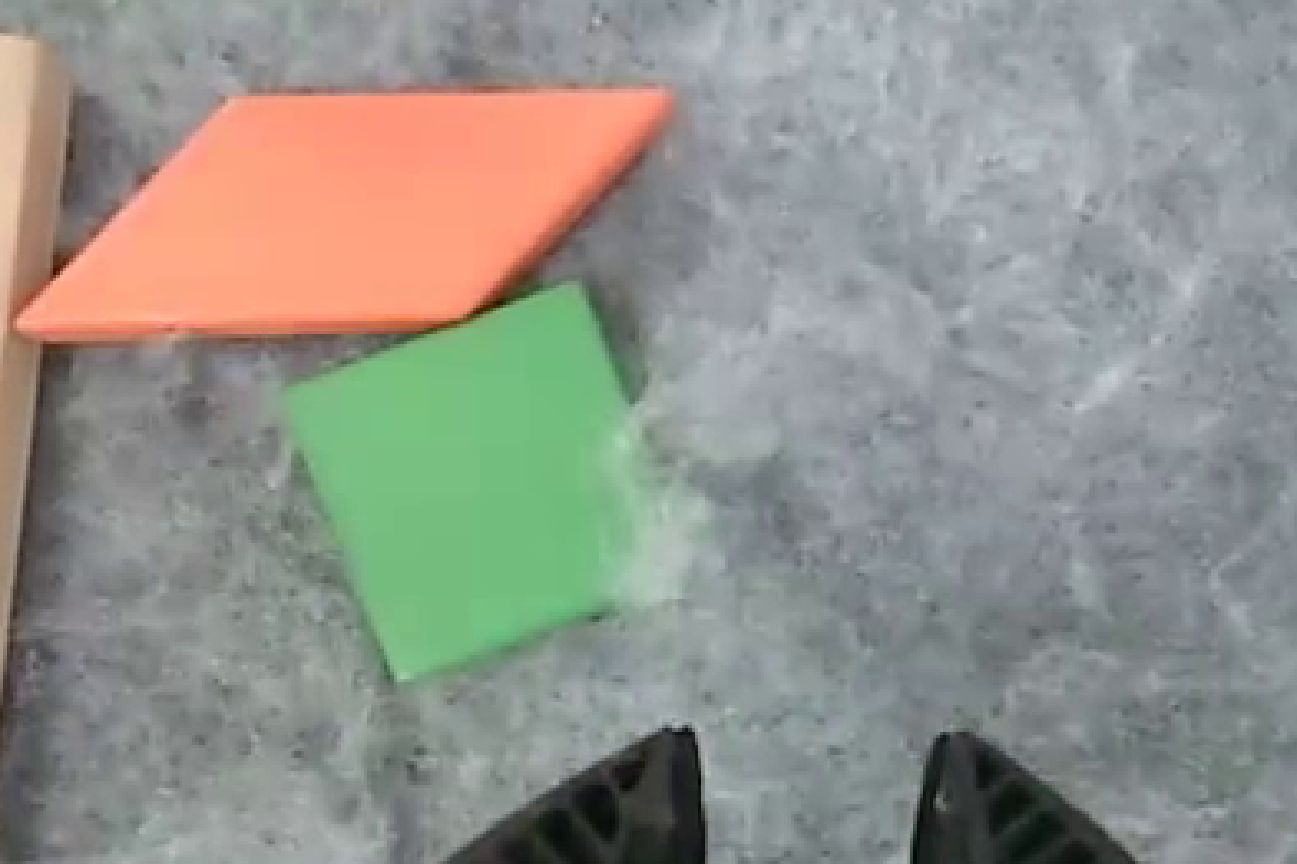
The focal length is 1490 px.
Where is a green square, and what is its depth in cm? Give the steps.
Location: (468, 475)
Edges: (429, 336), (539, 630)
Size in pixels = sqrt((539 - 429)^2 + (630 - 336)^2) = 314 px
Real size ≈ 3.5 cm
Depth = focal length * real size / size in pixels = 1490 * 3.5 / 314 = 16.6 cm
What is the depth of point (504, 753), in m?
0.171
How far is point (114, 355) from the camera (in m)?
0.171
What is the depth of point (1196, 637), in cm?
17.6
